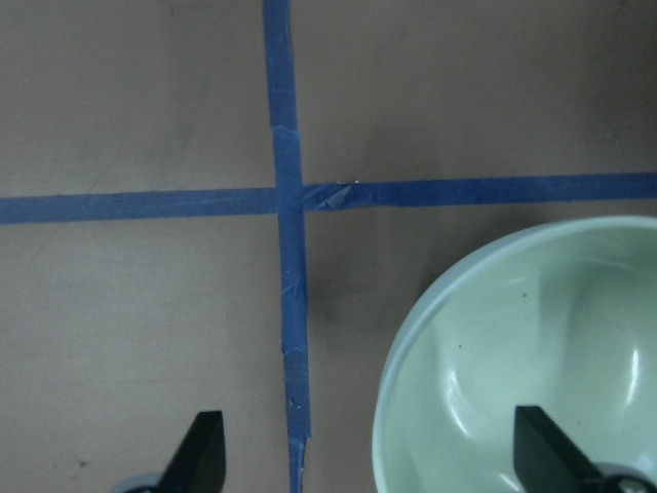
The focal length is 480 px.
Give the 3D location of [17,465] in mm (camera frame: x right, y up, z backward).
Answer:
(-134, -94, -202)

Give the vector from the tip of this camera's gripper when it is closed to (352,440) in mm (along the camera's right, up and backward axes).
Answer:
(-2, -25, -43)

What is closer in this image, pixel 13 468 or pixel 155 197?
pixel 155 197

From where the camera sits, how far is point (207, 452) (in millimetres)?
126

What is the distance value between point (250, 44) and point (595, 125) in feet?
0.429

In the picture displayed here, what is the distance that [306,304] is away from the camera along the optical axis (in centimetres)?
19.0

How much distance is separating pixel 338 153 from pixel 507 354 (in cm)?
10.4

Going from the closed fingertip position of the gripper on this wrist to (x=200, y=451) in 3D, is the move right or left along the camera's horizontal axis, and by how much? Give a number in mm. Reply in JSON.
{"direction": "left", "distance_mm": 44}

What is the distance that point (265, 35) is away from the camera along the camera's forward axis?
6.69 inches

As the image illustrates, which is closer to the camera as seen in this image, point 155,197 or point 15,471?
point 155,197

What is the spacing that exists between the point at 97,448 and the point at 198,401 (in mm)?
49

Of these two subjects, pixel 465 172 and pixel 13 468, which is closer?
pixel 465 172

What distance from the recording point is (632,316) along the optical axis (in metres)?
0.181

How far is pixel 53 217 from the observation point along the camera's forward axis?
0.181m

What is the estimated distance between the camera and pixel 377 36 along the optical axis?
0.171m

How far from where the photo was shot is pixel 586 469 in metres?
0.110

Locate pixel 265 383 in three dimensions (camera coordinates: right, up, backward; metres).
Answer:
(-0.027, -0.056, -0.197)

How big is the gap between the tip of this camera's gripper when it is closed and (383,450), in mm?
14

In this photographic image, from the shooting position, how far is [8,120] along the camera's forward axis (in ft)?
0.571

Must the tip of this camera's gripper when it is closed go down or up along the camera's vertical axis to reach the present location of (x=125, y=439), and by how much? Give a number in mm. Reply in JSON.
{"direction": "down", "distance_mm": 23}

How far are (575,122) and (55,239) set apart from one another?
202 millimetres

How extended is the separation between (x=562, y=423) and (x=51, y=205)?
22.0 centimetres

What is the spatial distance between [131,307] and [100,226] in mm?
34

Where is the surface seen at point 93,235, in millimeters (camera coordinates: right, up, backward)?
(-91, 4, -183)

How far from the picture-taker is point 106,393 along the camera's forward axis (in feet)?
0.644
